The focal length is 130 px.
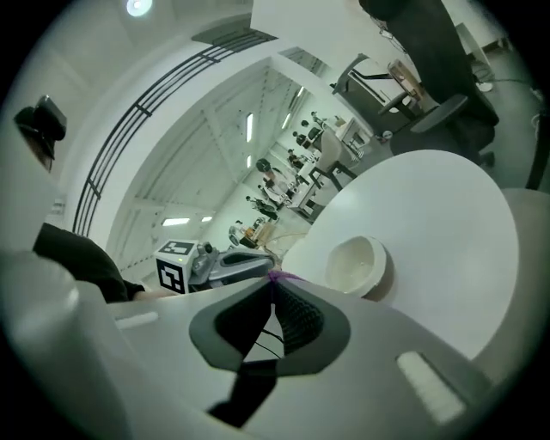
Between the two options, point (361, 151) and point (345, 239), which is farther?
point (361, 151)

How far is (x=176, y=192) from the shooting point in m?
2.645

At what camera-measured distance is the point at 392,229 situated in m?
0.205

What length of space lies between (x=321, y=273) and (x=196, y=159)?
3200 mm

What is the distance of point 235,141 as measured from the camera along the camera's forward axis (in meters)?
3.405

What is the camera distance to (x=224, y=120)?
239.7 centimetres

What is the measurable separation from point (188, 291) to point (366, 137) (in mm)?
3070

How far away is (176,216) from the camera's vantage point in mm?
3114

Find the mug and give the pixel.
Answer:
[354,262]

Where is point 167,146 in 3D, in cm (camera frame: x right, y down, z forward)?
(-169.6, -108.2, 156.1)

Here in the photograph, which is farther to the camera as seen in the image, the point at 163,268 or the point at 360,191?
the point at 360,191

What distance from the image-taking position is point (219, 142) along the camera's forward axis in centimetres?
274.2

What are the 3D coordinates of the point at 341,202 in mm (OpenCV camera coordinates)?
(240, -45, 432)

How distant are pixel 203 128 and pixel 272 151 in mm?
2642

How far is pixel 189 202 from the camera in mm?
3454

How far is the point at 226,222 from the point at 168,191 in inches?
84.01

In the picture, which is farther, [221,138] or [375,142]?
[221,138]

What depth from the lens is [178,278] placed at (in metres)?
0.156
